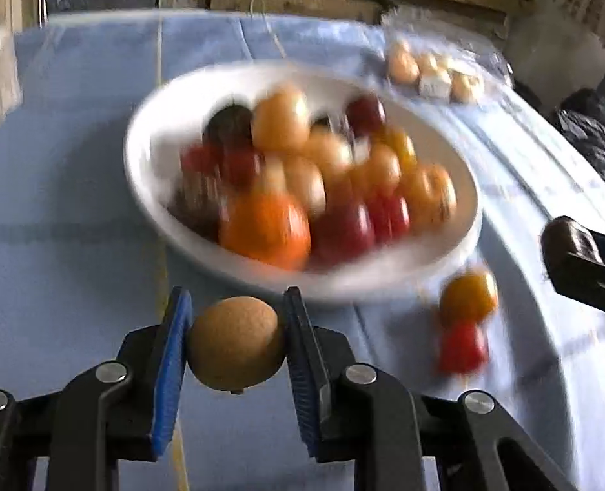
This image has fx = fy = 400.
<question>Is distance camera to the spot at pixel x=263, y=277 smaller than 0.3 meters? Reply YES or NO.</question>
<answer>YES</answer>
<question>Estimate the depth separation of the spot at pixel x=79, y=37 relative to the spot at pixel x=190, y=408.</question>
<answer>about 0.232 meters</answer>
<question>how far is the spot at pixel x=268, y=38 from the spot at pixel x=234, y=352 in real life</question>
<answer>about 0.484 meters</answer>
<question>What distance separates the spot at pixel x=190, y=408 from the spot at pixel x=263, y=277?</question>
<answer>about 0.072 meters</answer>
